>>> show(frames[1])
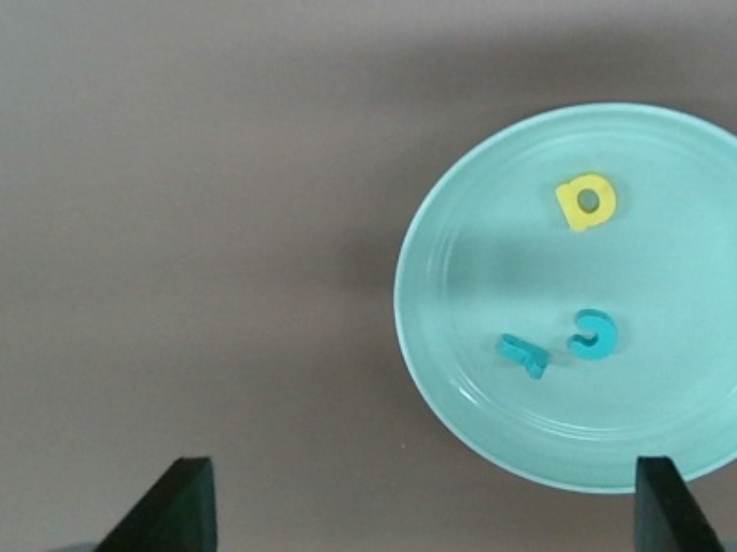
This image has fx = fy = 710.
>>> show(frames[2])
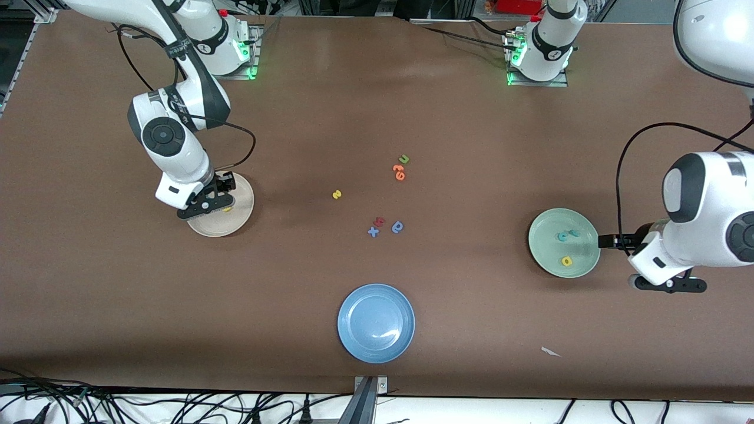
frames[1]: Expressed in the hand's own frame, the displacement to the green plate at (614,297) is 7.9 centimeters to the right, 0.0 centimeters up and 18.5 centimeters forward.
